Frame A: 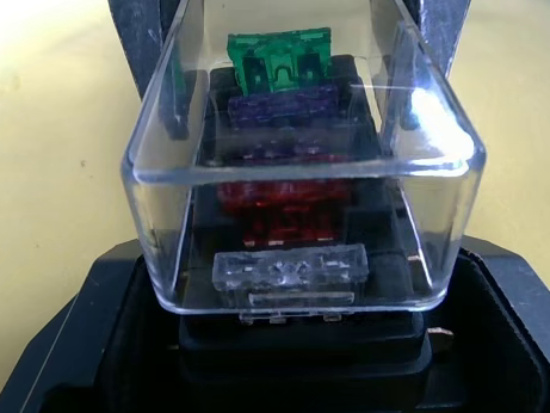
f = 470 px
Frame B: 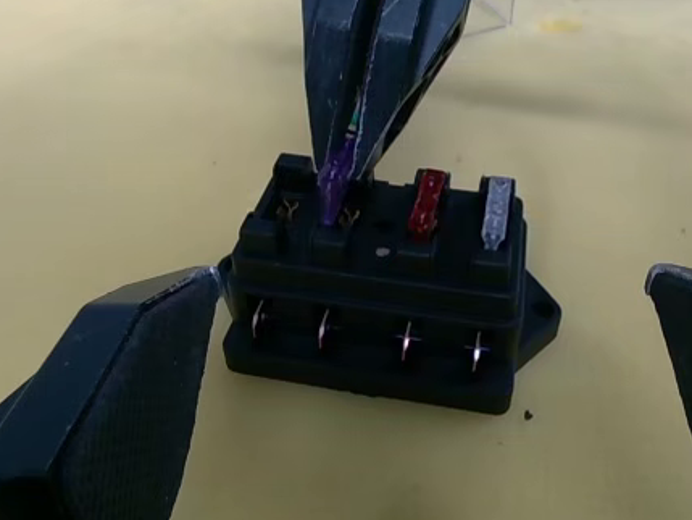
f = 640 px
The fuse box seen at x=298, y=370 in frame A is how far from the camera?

6.6 centimeters

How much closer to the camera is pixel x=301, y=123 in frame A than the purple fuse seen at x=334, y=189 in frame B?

5.1 centimeters

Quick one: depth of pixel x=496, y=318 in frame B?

12.9 centimeters

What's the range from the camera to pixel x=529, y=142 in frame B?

21.0 centimeters

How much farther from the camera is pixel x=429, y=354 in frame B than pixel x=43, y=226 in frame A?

2.4 centimeters

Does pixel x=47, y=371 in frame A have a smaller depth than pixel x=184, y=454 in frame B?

yes

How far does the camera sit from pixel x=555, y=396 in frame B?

14.0 centimeters

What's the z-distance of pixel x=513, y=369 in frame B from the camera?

13.6 centimeters

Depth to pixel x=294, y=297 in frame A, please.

6.0 centimeters

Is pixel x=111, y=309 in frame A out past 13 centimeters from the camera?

no

